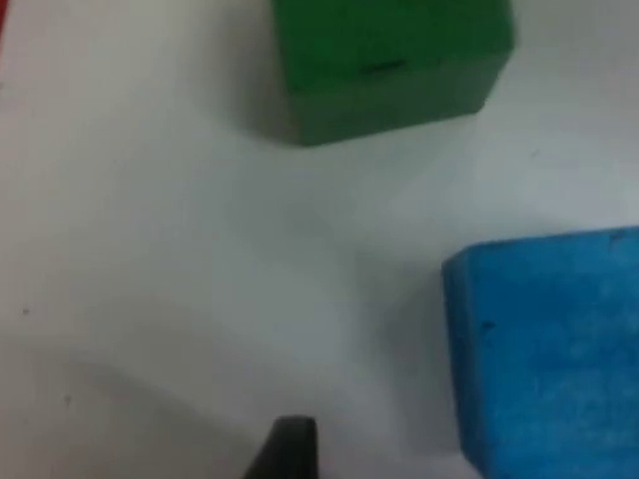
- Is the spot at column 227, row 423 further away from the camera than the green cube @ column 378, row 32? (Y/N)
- Y
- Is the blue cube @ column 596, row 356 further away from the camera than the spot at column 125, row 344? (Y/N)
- N
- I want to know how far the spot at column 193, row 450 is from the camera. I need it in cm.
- In this image, the depth of the spot at column 193, row 450 is roughly 20.1 centimetres.
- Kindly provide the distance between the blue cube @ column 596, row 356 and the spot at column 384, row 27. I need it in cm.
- The estimated distance from the spot at column 384, row 27 to the blue cube @ column 596, row 356 is 7.8 centimetres.
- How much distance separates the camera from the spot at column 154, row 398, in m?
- Looking through the camera, the spot at column 154, row 398 is about 0.204 metres away.
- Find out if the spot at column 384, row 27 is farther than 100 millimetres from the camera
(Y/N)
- Y
